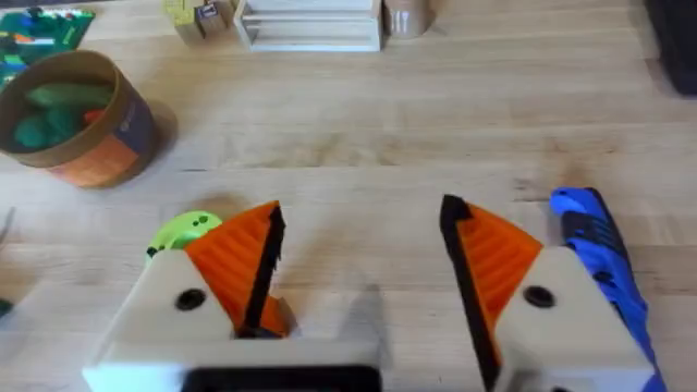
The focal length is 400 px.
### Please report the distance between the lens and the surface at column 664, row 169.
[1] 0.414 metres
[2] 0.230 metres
[1]

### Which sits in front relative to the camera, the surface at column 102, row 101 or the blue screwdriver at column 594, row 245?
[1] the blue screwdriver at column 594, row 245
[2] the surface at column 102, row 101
[1]

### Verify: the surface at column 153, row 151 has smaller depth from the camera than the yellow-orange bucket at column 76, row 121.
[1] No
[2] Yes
[1]

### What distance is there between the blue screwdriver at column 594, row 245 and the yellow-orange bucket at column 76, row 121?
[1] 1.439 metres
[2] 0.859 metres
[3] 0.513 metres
[3]

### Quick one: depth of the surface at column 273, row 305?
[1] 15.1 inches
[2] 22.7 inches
[1]

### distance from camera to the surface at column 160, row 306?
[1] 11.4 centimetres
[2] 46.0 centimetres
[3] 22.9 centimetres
[1]

